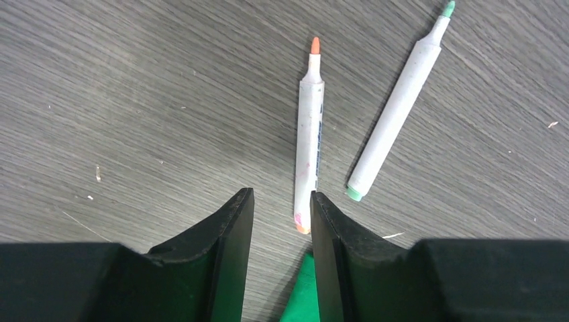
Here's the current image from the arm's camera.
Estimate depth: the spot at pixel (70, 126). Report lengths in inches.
about 5.8 in
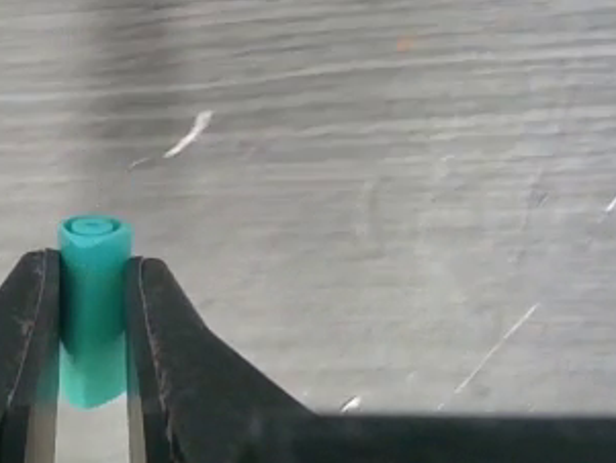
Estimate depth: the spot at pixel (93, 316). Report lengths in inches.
about 5.2 in
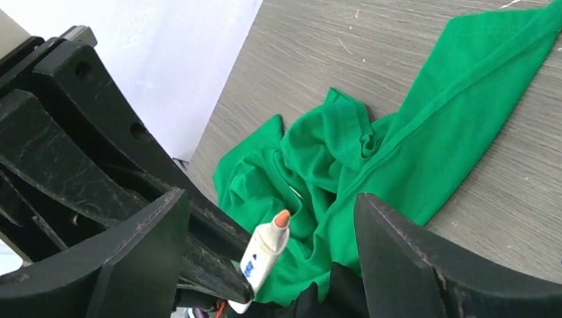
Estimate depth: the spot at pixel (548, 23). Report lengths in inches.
about 11.8 in
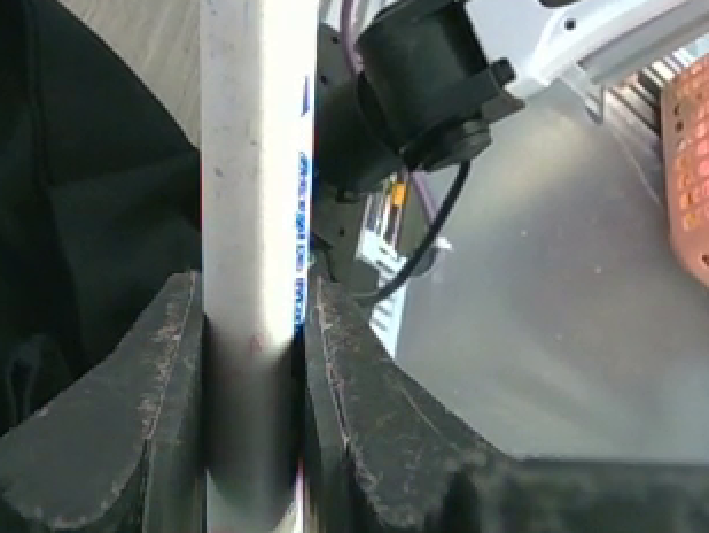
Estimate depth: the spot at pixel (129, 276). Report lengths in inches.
about 16.7 in
